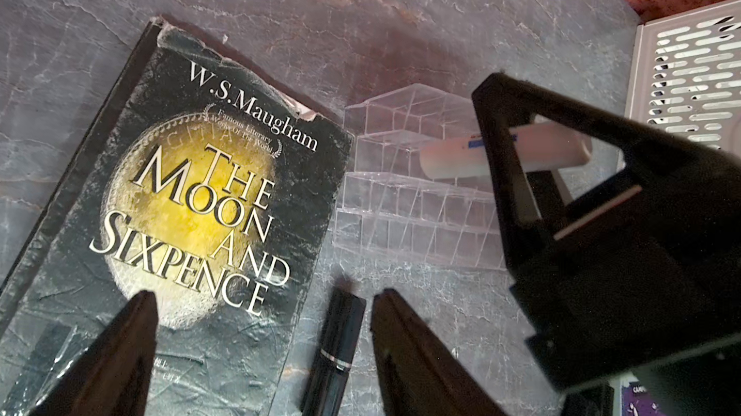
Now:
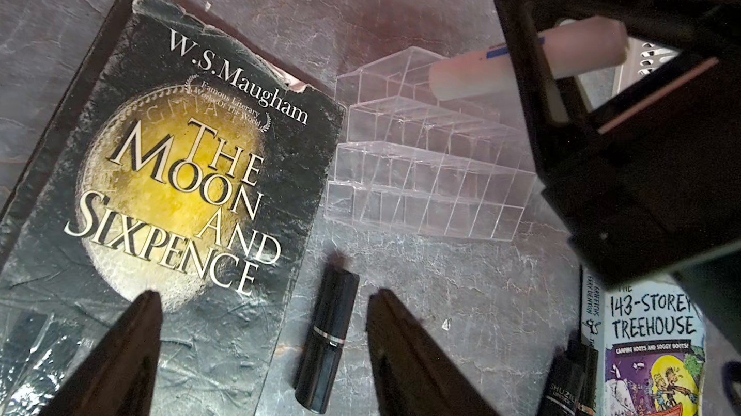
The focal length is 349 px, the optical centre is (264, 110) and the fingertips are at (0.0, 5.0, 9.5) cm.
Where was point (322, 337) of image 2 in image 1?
[329, 360]
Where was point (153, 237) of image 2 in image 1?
[170, 255]
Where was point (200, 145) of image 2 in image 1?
[216, 170]
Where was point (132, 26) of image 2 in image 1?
[156, 59]
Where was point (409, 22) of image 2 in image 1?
[416, 53]
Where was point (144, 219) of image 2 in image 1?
[162, 239]
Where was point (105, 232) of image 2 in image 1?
[126, 250]
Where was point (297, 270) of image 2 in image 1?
[305, 292]
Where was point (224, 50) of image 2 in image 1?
[239, 80]
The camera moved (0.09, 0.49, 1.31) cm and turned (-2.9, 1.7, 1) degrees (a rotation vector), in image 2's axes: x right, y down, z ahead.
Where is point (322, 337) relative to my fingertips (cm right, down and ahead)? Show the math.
Same point in image 1: (329, 360)
Lens distortion: small
Without the rotation = (329, 360) rotated by (2.9, -1.7, -1) degrees = (320, 332)
Disparity in y = 332 - 337 = -5 px, too small to triangulate
Estimated depth: about 21.4 cm
Right of the camera: about 3.5 cm
Down from the camera: about 13.1 cm
Offset = (right, down, depth) - fingertips = (3.5, 13.1, 21.4) - (0.0, 5.0, 9.5) = (3.5, 8.1, 11.9) cm
Would closing now pinch that exact spot? no
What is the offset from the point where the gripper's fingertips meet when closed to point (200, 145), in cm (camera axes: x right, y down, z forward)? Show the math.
Same point in image 1: (216, 170)
Lens distortion: small
Without the rotation = (216, 170) rotated by (2.9, -1.7, -1) degrees = (207, 153)
Disparity in y = 153 - 145 = 8 px, too small to triangulate
Estimated depth: about 18.9 cm
Right of the camera = (x - centre x) * depth / focal length = (200 - 264) * 18.9 / 349 = -3.5 cm
Down from the camera = (y - centre y) * depth / focal length = (145 - 110) * 18.9 / 349 = 1.9 cm
Offset = (right, down, depth) - fingertips = (-3.5, 1.9, 18.9) - (0.0, 5.0, 9.5) = (-3.5, -3.1, 9.4) cm
Would closing now pinch that exact spot? no
